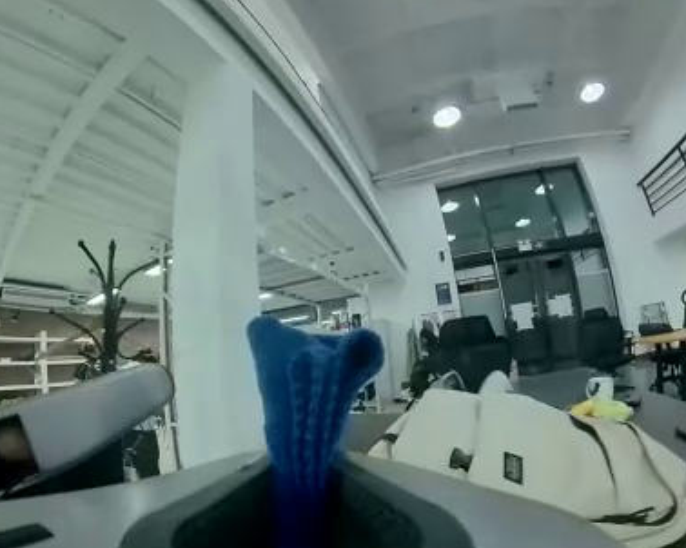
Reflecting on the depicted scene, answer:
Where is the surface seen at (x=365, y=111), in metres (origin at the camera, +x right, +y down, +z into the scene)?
(0.548, -3.485, 5.612)

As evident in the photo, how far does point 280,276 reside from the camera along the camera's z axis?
185.6cm

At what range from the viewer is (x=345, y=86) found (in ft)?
16.25

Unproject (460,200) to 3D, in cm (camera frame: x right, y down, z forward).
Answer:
(270.4, -172.3, 622.3)

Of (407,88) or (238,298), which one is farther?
(407,88)

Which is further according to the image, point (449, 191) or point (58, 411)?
point (449, 191)

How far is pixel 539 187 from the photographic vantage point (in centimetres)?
559.0

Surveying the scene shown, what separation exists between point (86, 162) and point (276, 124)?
5.242ft

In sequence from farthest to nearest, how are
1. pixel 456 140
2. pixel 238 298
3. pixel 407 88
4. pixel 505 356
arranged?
pixel 456 140, pixel 407 88, pixel 505 356, pixel 238 298

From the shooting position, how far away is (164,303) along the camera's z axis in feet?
4.05

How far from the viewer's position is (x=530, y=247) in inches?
214.25

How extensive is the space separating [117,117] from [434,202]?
593.8 centimetres

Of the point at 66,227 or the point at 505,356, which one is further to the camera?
the point at 66,227

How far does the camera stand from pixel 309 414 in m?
0.08

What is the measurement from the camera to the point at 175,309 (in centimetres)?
83.2

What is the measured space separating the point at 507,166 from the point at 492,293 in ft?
9.16

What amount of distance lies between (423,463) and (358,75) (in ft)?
19.68

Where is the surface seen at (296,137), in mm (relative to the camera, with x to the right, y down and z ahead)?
(-277, -888, 1687)

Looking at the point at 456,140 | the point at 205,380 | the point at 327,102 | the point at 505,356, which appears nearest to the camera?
the point at 205,380

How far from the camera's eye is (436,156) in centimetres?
608.4

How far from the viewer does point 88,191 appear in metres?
1.85

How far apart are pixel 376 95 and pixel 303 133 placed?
442.5cm

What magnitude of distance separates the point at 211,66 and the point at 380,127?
5672 millimetres
